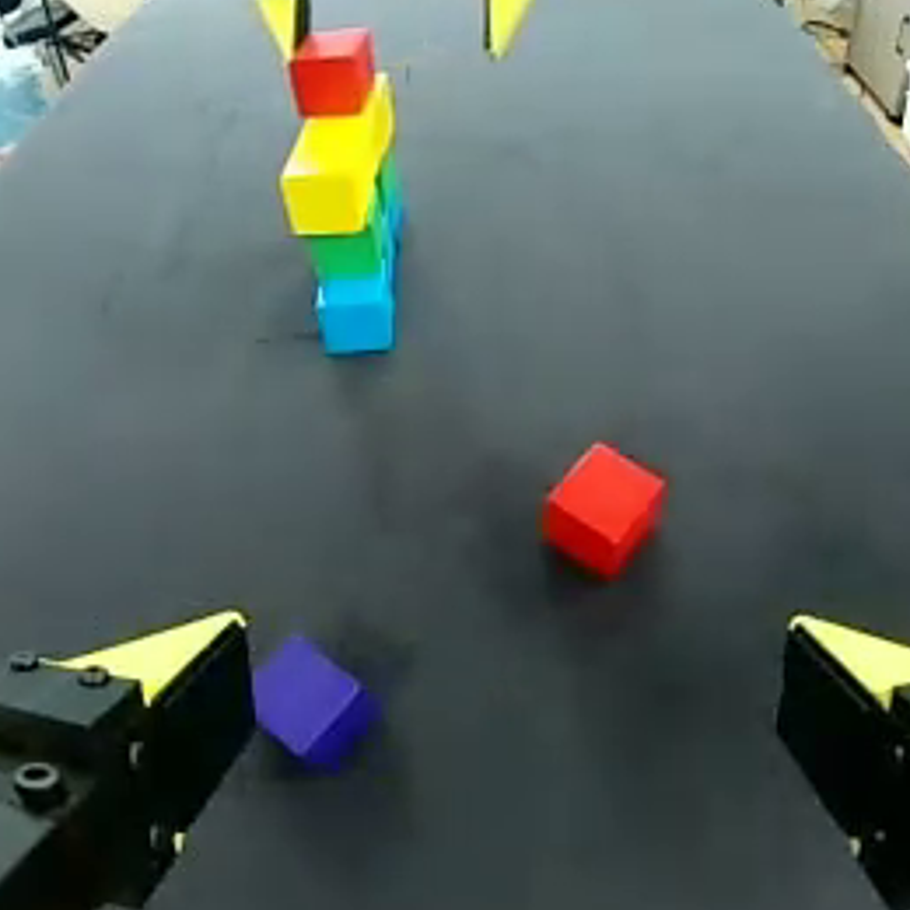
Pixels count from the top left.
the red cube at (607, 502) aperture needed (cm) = 3.3
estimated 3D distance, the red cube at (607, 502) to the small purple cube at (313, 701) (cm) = 11.9
